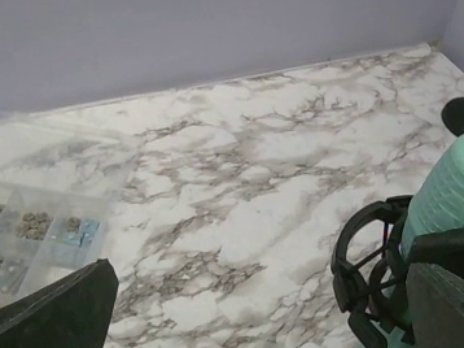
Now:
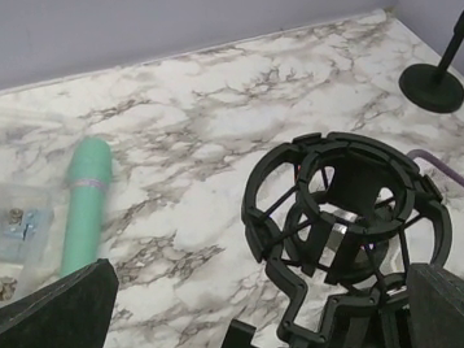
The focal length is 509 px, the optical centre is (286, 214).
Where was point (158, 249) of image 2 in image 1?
[204, 264]
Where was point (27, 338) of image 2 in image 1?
on the gripper
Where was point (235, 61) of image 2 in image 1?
[283, 88]
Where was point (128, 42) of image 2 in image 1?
[184, 66]
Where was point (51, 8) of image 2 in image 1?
[117, 33]
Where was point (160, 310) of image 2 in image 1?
[202, 322]
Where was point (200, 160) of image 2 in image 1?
[246, 181]
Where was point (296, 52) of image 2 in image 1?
[341, 82]
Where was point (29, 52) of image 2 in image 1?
[93, 73]
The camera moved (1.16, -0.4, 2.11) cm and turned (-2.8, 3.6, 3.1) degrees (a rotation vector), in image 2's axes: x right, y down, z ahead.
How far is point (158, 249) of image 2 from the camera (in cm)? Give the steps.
In image 1: (204, 264)
Lens distortion: small
Corrected for the turn = (204, 264) rotated by (2.8, -3.6, -3.1) degrees = (173, 245)
Shift in x = 173 - 158 = 15 px
Pixels from centre = 173 - 286 = -113 px
Depth = (focal length * move right - pixels from centre * move ahead) / shift = (509 * 1.16 - (-113) * 2.11) / 15 = (590.44 - (-238.43)) / 15 = 828.87 / 15 = 55.3 cm
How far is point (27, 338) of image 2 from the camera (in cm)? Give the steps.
In image 1: it moves with the camera, so can't triangulate
Estimated depth ≈ 9.9 cm
